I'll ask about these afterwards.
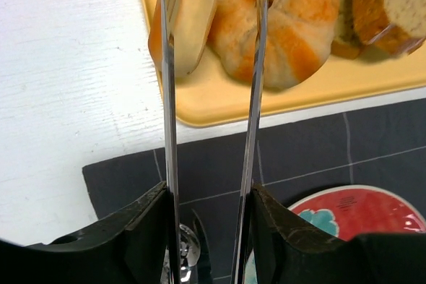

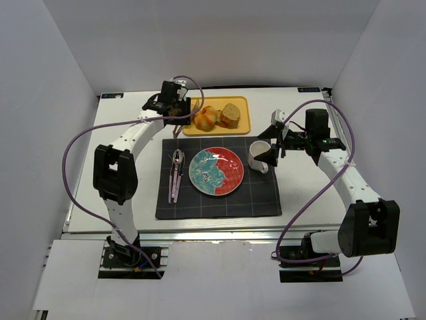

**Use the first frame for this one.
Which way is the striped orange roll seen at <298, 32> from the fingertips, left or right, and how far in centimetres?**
I'd say 6.2 centimetres to the right.

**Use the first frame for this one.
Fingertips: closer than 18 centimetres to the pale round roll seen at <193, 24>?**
yes

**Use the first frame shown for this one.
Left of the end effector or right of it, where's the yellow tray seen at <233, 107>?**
Looks like right.

